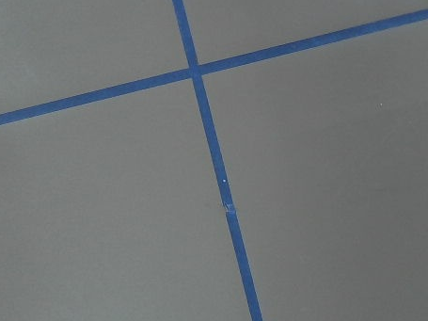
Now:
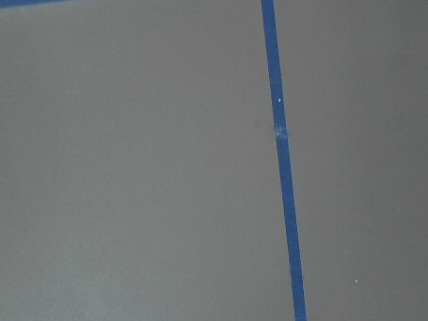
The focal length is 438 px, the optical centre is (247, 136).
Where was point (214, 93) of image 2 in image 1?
[166, 182]
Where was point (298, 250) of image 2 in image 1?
[260, 314]
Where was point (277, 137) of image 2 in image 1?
[227, 213]
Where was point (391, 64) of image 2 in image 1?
[316, 136]
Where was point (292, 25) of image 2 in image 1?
[225, 114]
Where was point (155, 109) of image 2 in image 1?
[115, 203]
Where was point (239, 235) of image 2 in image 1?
[204, 307]
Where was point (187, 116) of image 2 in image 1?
[144, 205]
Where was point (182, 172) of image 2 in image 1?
[146, 257]
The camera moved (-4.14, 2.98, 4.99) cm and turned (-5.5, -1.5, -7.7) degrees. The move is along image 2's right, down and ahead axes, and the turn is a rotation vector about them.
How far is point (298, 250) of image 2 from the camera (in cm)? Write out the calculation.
Match in image 1: (260, 314)
Lens distortion: small
Corrected for the turn = (260, 314) rotated by (5.5, 1.5, 7.7) degrees = (250, 268)
Parallax in x = 250 − 298 = -48 px
Pixels from centre = 250 − 247 = 3 px
Depth = (focal length × move right − pixels from centre × move ahead) / parallax = (438 × (-4.14) − 3 × 4.99) / (-48) = (-1813.32 − 14.97) / (-48) = -1828.29 / (-48) = 38.1 cm
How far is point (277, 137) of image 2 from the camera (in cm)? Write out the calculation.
Match in image 1: (227, 213)
Lens distortion: small
Corrected for the turn = (227, 213) rotated by (5.5, 1.5, 7.7) degrees = (231, 168)
Parallax in x = 231 − 277 = -46 px
Pixels from centre = 231 − 247 = -16 px
Depth = (focal length × move right − pixels from centre × move ahead) / parallax = (438 × (-4.14) − (-16) × 4.99) / (-46) = (-1813.32 − (-79.84)) / (-46) = -1733.48 / (-46) = 37.7 cm
